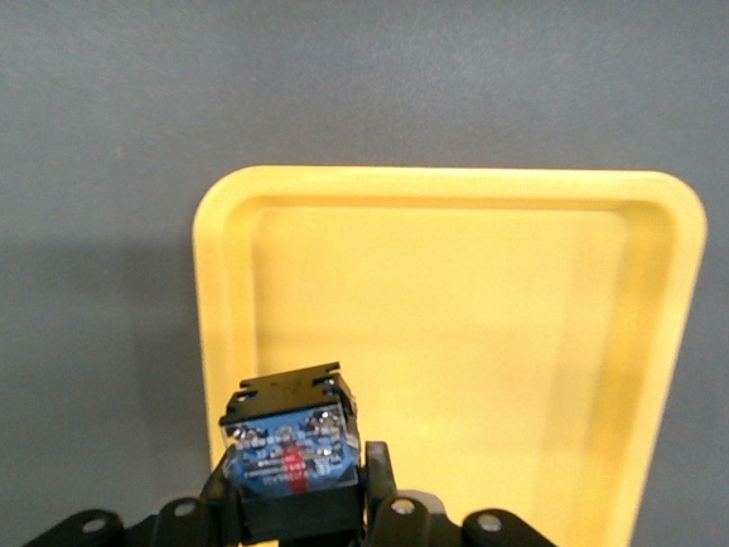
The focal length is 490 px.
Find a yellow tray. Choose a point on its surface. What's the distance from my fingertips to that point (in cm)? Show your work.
Where the fingertips would meet: pixel (296, 481), depth ≈ 16.4 cm
Yellow tray: pixel (497, 309), depth ≈ 29.2 cm
Ahead = object depth - fingertip depth = 29.2 - 16.4 = 12.8 cm
Right of the fingertips ≈ 11.2 cm
Down from the fingertips ≈ -5.7 cm
Total distance = sqrt(ahead^2 + right^2 + down^2) = sqrt(12.8^2 + 11.2^2 + (-5.7)^2) = 17.9 cm
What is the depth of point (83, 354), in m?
0.304
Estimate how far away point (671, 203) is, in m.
0.248
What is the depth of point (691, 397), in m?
0.316
